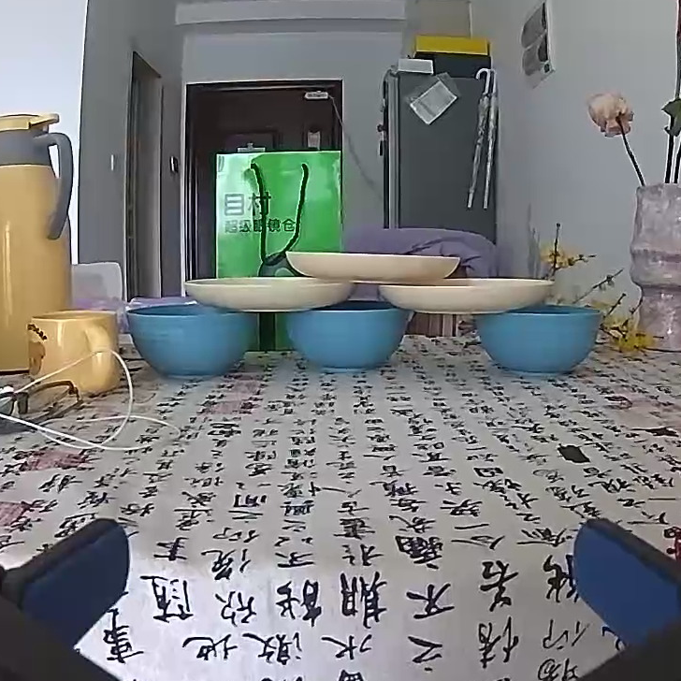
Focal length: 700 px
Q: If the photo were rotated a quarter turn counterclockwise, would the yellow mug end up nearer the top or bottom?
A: bottom
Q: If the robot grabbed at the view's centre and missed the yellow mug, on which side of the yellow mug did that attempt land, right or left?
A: right
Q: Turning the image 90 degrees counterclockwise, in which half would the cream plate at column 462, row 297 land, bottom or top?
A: top
